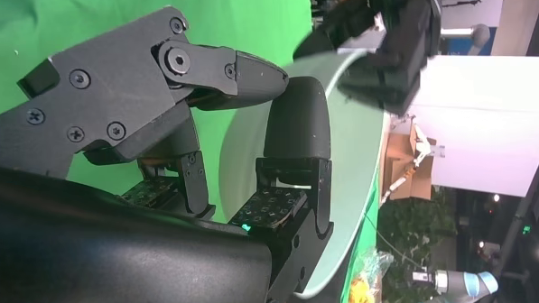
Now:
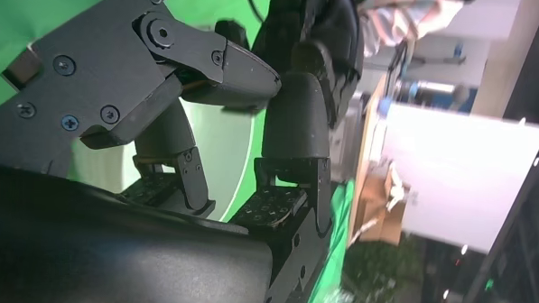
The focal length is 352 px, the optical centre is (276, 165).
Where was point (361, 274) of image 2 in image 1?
[394, 234]
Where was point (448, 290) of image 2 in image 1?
[483, 240]
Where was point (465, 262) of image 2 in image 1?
[498, 211]
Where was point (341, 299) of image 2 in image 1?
[381, 260]
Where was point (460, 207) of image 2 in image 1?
[490, 155]
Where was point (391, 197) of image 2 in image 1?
[418, 153]
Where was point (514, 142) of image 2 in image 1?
out of view
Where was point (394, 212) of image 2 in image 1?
[423, 167]
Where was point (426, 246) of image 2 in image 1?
[456, 199]
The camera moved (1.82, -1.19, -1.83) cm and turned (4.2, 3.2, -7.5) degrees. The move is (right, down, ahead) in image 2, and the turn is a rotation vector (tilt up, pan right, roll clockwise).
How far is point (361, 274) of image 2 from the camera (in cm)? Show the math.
Match in image 1: (394, 234)
Lens distortion: small
Without the rotation = (394, 234) rotated by (-4.2, -3.2, 7.5) degrees = (363, 273)
Parallax in x = 363 − 361 = 2 px, too small to triangulate
Depth by eye ≈ 501.5 cm
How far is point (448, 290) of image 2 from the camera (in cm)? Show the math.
Match in image 1: (483, 240)
Lens distortion: small
Without the rotation = (483, 240) rotated by (-4.2, -3.2, 7.5) degrees = (448, 290)
Parallax in x = 448 − 448 = 0 px, too small to triangulate
Depth by eye ≈ 561.6 cm
